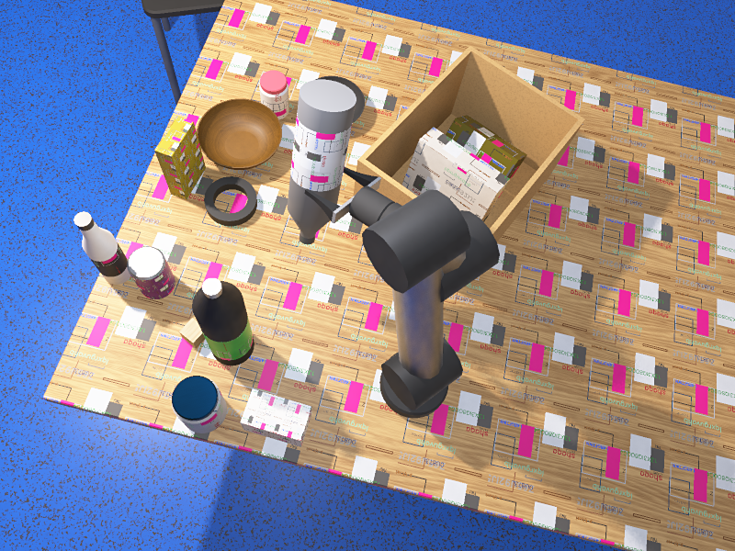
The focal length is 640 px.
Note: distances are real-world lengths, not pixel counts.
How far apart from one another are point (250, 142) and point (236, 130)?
0.047m

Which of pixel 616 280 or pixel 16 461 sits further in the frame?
pixel 16 461

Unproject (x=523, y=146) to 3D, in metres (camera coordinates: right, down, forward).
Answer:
(0.371, -0.307, 1.517)

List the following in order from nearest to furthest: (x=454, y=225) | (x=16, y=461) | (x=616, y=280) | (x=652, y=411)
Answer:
1. (x=454, y=225)
2. (x=652, y=411)
3. (x=616, y=280)
4. (x=16, y=461)

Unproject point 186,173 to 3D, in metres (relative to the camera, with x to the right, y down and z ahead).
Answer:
(-0.393, -0.223, 1.385)

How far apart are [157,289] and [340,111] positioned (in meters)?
0.583

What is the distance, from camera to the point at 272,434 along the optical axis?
3.942ft

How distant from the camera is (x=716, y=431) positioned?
4.346 feet

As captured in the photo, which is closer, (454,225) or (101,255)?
(454,225)

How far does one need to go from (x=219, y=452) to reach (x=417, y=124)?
1112 mm

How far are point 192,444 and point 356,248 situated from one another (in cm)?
86.6

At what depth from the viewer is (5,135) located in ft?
7.353

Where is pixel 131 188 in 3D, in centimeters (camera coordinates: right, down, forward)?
(-81.3, -30.0, 219.8)

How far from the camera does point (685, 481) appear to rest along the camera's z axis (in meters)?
1.277

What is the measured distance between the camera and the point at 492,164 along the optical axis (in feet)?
4.772

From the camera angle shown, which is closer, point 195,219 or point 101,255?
point 101,255

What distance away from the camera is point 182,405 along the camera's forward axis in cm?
113.5

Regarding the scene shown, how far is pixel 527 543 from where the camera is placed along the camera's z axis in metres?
1.839

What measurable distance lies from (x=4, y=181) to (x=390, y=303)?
5.109 feet

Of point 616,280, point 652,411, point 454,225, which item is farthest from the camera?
point 616,280

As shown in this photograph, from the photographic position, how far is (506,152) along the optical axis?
56.42 inches

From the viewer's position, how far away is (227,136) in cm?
151.3

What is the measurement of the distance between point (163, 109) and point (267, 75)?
1.031 metres
